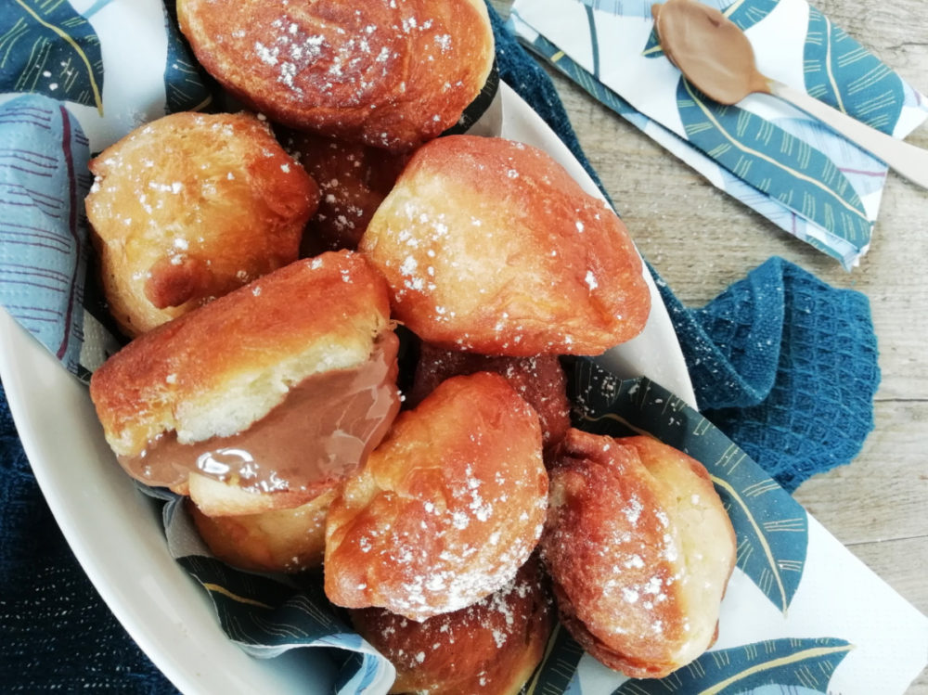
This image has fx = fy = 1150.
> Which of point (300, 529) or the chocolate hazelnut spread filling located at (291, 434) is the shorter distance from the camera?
chocolate hazelnut spread filling located at (291, 434)
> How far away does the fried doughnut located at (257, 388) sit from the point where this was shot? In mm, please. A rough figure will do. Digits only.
296
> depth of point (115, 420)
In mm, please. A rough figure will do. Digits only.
302
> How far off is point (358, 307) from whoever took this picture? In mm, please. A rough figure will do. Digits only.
308
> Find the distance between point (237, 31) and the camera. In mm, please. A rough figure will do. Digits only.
322
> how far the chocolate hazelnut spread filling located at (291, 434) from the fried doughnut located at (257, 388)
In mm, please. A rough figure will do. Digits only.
15
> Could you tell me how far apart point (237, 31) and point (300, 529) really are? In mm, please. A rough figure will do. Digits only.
146
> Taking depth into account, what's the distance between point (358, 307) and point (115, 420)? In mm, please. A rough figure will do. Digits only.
70
